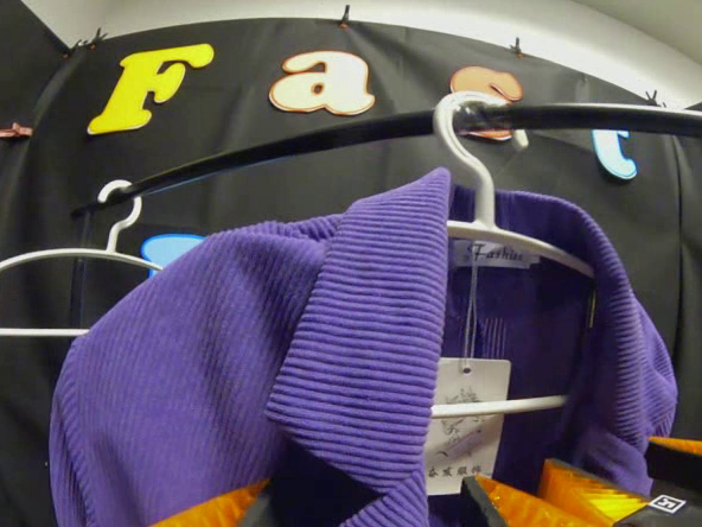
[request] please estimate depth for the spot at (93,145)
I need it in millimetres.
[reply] 763 millimeters
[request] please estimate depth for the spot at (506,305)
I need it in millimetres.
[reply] 166 millimeters
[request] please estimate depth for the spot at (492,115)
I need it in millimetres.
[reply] 166 millimeters
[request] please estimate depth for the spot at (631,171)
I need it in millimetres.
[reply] 731 millimeters
